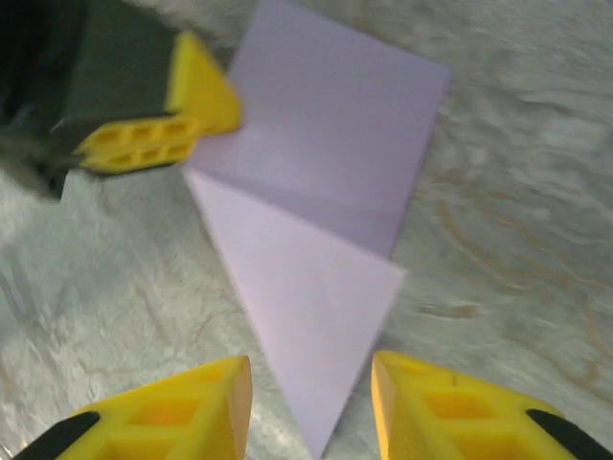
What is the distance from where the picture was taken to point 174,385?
0.244 ft

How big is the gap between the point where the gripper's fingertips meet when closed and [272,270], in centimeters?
7.0

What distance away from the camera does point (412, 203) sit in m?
0.179

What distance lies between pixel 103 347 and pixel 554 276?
0.810 ft

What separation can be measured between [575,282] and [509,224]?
0.107 ft

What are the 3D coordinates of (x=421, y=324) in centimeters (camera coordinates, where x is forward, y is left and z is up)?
(16.3, -5.0, -4.1)

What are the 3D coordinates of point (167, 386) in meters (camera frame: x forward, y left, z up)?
(0.074, 0.028, -0.031)

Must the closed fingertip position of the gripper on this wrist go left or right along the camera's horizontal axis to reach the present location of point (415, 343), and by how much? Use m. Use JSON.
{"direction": "right", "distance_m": 0.046}

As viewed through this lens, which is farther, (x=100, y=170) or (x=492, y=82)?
(x=492, y=82)

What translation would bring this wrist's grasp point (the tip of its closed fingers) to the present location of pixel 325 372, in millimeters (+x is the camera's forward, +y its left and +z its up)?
(64, -6, -24)

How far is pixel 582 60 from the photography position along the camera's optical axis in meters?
0.165

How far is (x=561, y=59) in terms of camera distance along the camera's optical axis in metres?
0.168

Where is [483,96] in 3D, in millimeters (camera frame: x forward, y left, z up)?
(178, -84, 64)

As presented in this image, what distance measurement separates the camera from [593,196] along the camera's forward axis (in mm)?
150

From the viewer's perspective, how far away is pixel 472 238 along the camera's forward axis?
0.164 meters

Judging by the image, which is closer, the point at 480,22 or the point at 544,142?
the point at 544,142

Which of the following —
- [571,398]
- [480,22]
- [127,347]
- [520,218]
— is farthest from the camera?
[127,347]

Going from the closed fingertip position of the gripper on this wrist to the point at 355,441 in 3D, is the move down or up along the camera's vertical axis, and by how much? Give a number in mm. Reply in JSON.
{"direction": "down", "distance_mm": 56}

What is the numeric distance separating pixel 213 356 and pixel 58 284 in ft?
0.472

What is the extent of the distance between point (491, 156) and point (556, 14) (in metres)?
0.076

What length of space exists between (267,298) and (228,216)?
0.039m

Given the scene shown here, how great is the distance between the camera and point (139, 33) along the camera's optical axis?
135 millimetres

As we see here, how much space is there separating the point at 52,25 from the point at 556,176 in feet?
0.665

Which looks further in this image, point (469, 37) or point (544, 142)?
point (469, 37)

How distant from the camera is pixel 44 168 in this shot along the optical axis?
0.150 m

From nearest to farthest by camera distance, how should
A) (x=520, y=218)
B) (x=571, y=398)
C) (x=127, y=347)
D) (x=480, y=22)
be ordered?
(x=571, y=398) → (x=520, y=218) → (x=480, y=22) → (x=127, y=347)

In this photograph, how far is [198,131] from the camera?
153 millimetres
